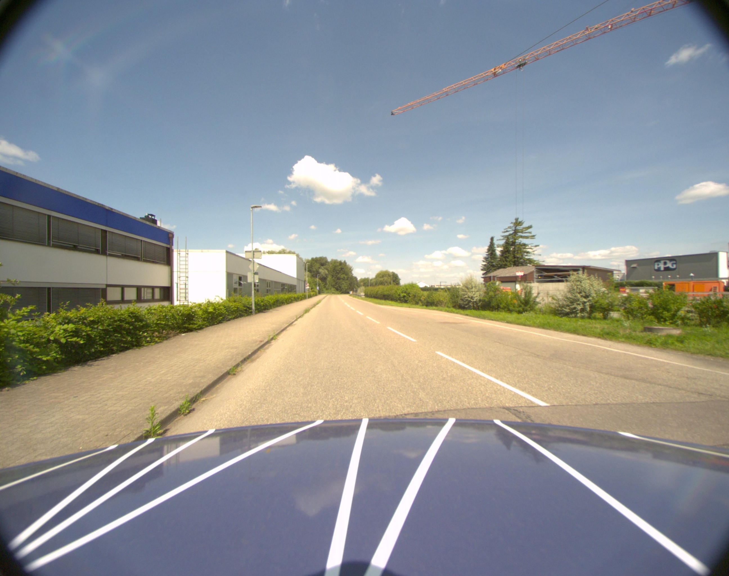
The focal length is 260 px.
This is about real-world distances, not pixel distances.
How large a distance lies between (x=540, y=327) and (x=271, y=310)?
55.2 feet

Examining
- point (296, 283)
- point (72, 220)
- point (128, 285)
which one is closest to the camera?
point (72, 220)

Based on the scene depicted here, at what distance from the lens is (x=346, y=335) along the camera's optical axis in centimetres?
949

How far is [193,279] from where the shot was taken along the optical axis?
705 inches

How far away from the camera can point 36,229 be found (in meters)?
9.83

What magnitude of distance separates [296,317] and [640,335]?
15071mm

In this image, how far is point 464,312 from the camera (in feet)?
63.2

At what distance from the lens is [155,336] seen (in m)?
7.44

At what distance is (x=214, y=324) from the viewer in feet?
35.0

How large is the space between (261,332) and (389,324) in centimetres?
581

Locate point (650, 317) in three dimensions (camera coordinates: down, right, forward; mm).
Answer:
(1154, 12582, 11311)

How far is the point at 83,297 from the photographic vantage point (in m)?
11.7

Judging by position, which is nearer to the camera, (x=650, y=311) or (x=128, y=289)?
(x=650, y=311)

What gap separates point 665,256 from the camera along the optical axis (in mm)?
68073

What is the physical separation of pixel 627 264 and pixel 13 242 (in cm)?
11047

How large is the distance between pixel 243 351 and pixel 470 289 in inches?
681

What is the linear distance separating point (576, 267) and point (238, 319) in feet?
130

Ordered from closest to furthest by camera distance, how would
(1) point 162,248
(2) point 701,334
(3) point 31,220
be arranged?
1. (2) point 701,334
2. (3) point 31,220
3. (1) point 162,248

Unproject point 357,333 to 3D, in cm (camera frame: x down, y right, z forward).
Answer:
(164, -33, 982)

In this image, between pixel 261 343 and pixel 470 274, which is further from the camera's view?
pixel 470 274

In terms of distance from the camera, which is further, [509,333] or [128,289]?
[128,289]

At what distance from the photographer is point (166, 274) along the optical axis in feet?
56.5

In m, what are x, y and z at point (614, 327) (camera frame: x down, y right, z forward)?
(1.45, 9.94, 10.24)
